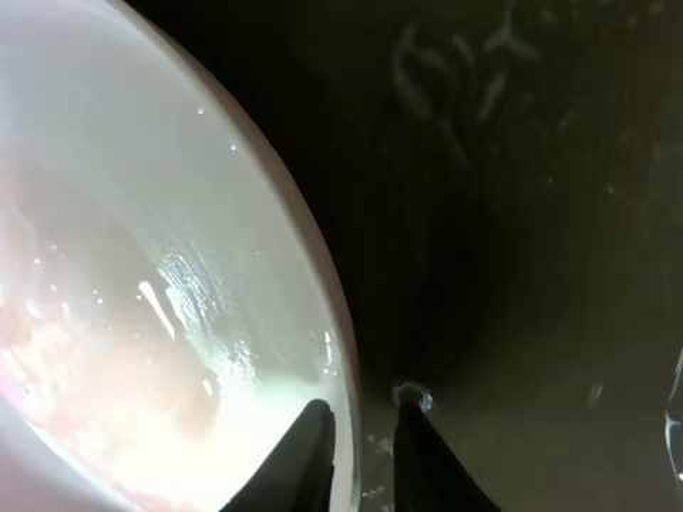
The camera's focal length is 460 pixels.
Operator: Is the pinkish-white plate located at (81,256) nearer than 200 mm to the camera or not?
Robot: yes
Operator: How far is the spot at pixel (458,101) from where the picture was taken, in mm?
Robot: 81 mm
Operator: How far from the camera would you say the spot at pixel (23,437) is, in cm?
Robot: 17.2 cm
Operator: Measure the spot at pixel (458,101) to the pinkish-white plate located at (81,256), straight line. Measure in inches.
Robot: 4.4 in
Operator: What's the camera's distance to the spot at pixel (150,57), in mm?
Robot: 99 mm
